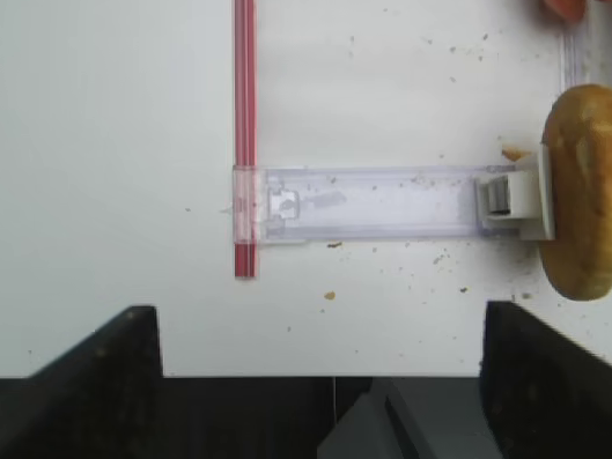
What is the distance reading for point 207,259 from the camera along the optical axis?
284 mm

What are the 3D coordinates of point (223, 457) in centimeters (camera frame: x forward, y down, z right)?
(74.0, 29.1, -10.5)

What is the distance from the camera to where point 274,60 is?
0.939ft

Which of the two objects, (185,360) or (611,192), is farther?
(185,360)

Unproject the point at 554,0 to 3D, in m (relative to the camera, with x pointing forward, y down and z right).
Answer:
(0.254, -0.104, 0.113)

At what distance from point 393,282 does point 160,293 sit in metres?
0.116

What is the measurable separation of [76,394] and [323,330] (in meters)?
0.203

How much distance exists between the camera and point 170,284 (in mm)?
284

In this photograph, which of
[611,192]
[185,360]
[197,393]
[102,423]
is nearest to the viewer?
[102,423]

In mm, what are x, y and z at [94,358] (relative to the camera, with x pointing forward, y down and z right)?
(94, 21, -34)

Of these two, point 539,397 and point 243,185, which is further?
point 243,185

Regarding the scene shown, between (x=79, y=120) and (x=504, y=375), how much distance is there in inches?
9.84

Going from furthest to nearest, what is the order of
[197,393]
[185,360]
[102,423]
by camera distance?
[197,393]
[185,360]
[102,423]

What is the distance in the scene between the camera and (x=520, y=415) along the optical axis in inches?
4.00

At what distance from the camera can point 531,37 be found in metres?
0.284

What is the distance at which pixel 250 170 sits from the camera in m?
0.285

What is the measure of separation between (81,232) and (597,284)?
0.766ft

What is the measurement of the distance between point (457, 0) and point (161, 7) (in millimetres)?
151

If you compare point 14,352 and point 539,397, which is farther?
point 14,352

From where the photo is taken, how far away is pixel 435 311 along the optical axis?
281 mm

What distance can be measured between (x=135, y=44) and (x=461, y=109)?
168mm

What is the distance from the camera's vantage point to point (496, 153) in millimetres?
283

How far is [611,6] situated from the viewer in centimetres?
27.5
